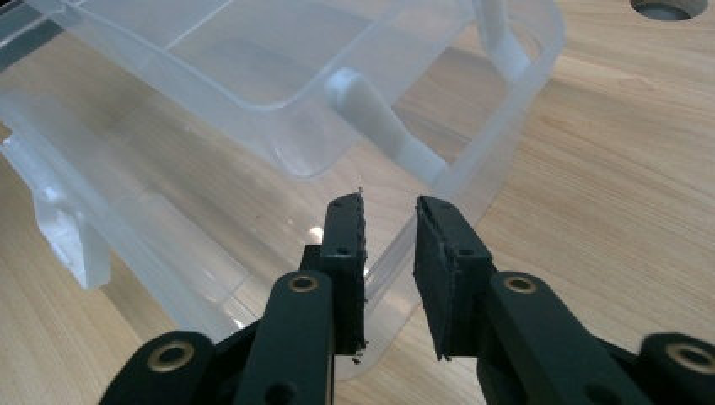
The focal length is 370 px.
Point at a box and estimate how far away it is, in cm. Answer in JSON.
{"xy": [206, 206], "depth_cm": 25.8}
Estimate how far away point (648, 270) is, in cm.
18.7
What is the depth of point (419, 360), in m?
0.18
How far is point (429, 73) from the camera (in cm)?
29.1
